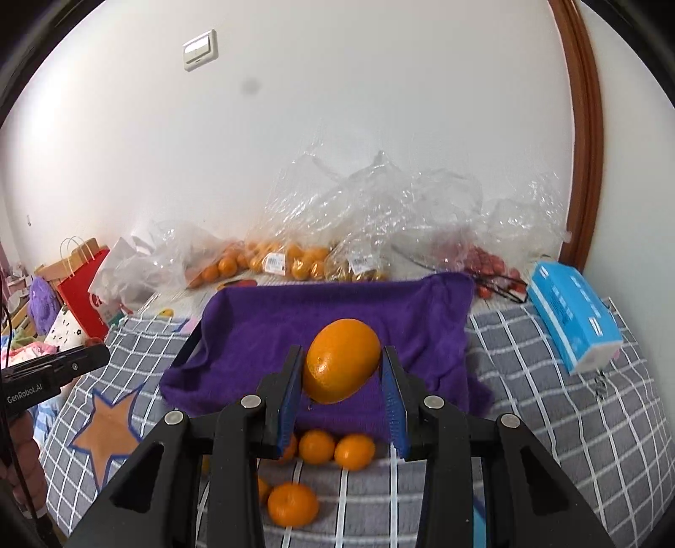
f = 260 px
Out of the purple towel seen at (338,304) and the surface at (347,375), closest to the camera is the surface at (347,375).
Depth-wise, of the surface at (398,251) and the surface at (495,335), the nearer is the surface at (495,335).
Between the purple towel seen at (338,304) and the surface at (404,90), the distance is 0.391m.
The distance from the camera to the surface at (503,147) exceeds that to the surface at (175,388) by 0.146m.
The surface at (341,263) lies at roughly 0.425m from the camera.
